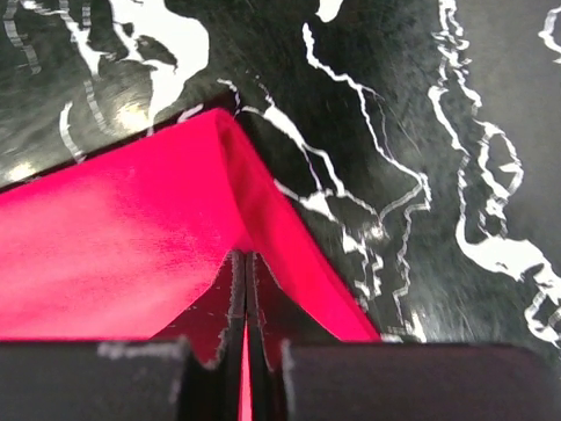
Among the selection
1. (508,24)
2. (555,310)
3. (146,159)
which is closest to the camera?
(508,24)

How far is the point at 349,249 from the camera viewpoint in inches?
6.70

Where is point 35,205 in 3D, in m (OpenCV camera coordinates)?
(-0.091, -0.002, 0.163)

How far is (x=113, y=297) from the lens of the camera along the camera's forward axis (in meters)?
0.181

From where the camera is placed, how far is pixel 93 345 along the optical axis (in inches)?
1.32

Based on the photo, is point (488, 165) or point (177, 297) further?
point (177, 297)

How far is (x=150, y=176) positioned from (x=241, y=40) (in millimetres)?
55

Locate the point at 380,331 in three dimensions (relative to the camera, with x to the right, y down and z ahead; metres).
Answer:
(0.040, 0.049, 0.188)

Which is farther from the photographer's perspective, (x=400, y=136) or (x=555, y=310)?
(x=555, y=310)

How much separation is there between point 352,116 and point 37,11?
104 mm

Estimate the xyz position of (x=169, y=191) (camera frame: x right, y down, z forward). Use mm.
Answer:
(-39, -6, 156)

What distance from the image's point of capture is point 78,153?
0.156 m

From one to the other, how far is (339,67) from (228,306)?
0.270ft

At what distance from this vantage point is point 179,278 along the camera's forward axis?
17.4 cm

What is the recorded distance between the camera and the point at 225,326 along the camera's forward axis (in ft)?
0.283

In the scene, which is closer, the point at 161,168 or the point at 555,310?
the point at 161,168

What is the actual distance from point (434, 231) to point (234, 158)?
2.96 inches

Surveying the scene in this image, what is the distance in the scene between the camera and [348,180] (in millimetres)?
157

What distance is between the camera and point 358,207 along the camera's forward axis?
0.162 metres

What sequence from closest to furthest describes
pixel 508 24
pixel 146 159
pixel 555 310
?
pixel 508 24
pixel 146 159
pixel 555 310

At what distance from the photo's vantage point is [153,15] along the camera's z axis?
134mm

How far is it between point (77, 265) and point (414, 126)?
13.4cm

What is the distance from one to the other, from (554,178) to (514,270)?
3.7 cm
